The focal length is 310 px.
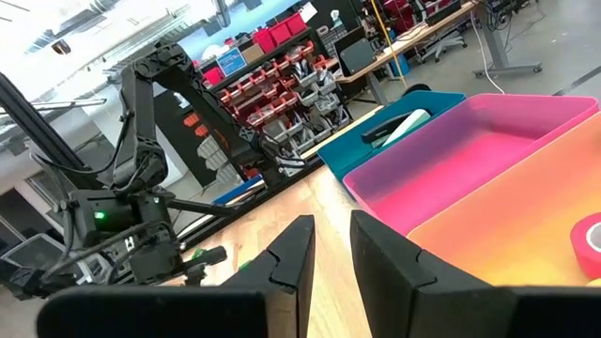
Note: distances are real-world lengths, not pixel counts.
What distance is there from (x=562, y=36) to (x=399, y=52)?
1.79 metres

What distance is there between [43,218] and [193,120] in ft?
9.15

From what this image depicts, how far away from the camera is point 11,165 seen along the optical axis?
3889 millimetres

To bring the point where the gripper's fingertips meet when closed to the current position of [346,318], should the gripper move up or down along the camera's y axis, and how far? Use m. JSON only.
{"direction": "down", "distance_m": 0.142}

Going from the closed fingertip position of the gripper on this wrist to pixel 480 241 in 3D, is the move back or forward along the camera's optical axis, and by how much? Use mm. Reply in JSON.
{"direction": "forward", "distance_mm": 189}

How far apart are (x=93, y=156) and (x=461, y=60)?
5.26 m

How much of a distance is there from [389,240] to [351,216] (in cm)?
2.4

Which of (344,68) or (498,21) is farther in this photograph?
(498,21)

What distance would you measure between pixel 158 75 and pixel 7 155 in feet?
15.90

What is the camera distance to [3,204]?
3.73 m

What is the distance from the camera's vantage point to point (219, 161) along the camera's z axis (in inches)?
110.73

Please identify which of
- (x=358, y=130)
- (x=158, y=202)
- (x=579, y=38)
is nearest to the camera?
(x=158, y=202)

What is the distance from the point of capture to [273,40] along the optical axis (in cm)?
223.7

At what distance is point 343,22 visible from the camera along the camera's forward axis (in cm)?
461.8

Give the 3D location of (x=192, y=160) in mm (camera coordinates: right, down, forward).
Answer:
(-1416, -140, 3926)

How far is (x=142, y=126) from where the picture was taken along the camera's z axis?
1.611ft

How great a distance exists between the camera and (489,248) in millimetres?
296

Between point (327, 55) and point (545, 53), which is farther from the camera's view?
point (545, 53)

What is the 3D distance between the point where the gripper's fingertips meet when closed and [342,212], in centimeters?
42.0

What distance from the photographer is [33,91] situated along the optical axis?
377.8cm

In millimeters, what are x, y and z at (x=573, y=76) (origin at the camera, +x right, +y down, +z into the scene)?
(1899, -660, 2098)

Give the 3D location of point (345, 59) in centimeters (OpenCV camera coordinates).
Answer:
(31.9, -82.2, 223.5)

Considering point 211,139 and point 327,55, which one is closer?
point 327,55

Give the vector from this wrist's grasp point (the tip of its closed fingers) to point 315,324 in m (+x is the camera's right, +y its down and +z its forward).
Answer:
(0.005, 0.155, 0.232)

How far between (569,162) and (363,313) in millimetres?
255

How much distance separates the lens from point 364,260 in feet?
0.28

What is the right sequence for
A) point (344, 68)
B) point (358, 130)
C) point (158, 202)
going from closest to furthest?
point (158, 202) < point (358, 130) < point (344, 68)
